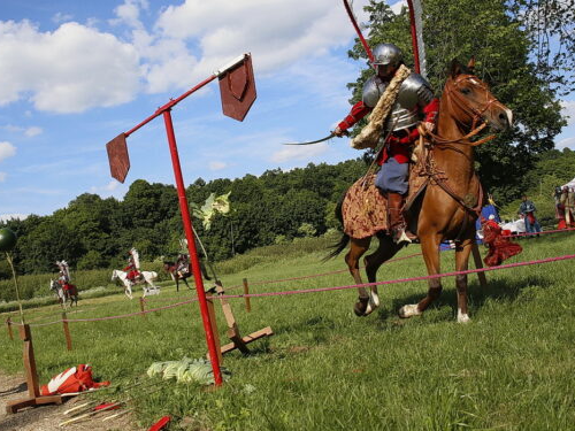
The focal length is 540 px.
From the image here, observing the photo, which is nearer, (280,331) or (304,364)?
(304,364)

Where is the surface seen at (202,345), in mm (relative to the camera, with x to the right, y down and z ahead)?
(-1316, 2025, 8469)

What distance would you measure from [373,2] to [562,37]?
2199cm

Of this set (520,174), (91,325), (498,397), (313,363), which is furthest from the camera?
(520,174)

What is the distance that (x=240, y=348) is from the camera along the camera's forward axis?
665cm

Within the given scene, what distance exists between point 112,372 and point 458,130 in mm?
5617

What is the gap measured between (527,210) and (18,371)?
60.9 feet

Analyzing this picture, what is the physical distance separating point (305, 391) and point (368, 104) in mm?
4022

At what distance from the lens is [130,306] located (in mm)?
20063

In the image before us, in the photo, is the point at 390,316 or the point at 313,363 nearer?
the point at 313,363

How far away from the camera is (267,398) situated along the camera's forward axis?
4398 mm

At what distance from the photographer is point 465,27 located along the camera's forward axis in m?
25.2

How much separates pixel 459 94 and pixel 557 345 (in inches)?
132

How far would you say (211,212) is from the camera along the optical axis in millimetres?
6645

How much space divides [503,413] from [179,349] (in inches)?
222

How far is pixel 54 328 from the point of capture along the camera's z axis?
615 inches

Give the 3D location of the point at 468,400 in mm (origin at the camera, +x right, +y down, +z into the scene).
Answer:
(1212, 1239, 3639)

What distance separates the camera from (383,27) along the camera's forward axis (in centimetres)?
3033

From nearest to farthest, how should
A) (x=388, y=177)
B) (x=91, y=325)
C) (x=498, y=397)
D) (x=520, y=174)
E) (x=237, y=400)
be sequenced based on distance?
(x=498, y=397) → (x=237, y=400) → (x=388, y=177) → (x=91, y=325) → (x=520, y=174)

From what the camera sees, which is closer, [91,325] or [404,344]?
[404,344]

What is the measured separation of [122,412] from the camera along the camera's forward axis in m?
5.15

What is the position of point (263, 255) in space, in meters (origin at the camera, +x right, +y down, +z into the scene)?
(-1.96, 3.36, 45.34)

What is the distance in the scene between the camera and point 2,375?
32.3 feet
